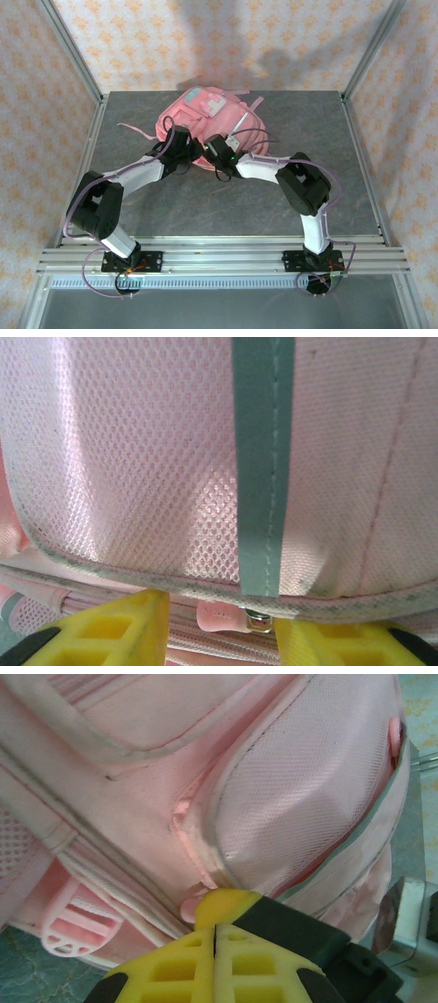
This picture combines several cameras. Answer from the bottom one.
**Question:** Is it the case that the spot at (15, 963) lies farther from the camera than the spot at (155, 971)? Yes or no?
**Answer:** yes

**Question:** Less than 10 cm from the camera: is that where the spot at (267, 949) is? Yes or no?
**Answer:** yes

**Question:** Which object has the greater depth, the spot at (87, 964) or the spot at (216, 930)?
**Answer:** The spot at (87, 964) is further.

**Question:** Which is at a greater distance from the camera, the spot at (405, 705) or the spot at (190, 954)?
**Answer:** The more distant is the spot at (405, 705).

